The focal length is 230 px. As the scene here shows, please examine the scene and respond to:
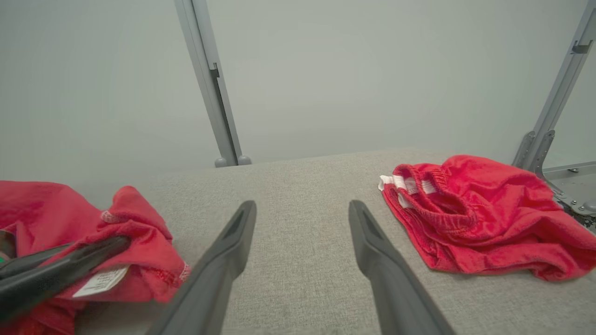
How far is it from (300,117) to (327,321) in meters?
0.588

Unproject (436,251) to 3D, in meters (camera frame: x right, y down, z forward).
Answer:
(0.122, 0.058, 0.199)

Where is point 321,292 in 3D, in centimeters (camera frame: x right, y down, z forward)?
(2.0, 8.7, 18.5)

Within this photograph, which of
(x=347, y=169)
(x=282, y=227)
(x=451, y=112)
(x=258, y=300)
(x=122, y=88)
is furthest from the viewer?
(x=451, y=112)

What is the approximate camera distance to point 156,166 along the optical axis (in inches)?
28.60

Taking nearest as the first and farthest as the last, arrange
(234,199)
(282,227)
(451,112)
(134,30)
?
(282,227) < (234,199) < (134,30) < (451,112)

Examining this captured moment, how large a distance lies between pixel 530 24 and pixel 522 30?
0.023m

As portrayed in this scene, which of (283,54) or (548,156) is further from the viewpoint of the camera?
(548,156)

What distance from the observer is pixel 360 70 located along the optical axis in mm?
612

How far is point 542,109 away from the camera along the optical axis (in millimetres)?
689

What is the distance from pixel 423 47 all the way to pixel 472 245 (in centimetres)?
60.2

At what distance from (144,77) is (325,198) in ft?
1.988

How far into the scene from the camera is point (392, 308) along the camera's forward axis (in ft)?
0.209

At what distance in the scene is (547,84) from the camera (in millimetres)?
647

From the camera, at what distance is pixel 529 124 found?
2.359 ft

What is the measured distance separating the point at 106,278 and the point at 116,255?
0.016 meters

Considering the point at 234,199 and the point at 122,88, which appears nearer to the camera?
the point at 234,199

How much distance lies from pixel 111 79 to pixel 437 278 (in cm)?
80.1

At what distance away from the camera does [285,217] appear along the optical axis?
0.264 m

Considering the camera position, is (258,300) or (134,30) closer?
(258,300)

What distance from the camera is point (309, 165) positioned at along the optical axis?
0.382 m

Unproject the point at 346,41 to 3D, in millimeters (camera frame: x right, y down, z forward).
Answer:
(123, -364, 572)

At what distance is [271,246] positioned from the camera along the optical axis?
228 mm
